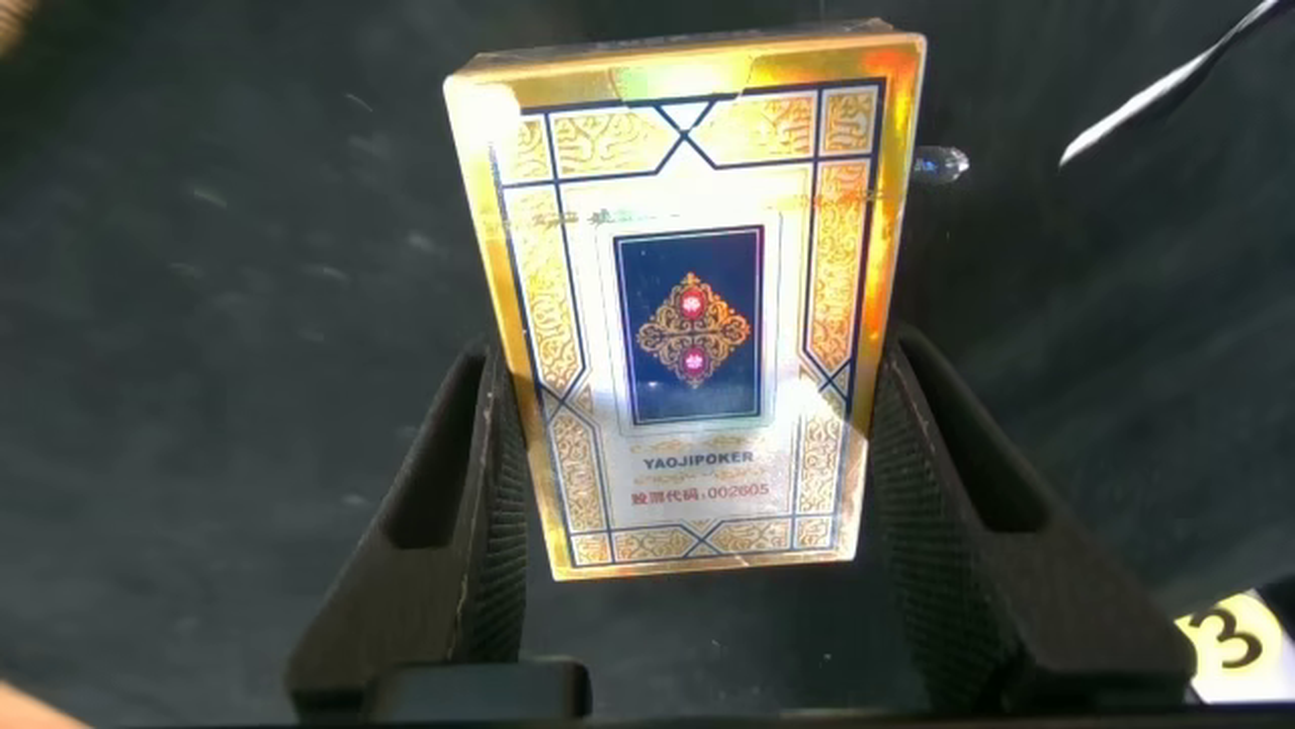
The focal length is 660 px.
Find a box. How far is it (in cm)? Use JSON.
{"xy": [684, 163], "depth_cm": 8.6}
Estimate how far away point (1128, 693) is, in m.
0.06
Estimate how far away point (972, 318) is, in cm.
21.4
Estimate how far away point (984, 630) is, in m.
0.07
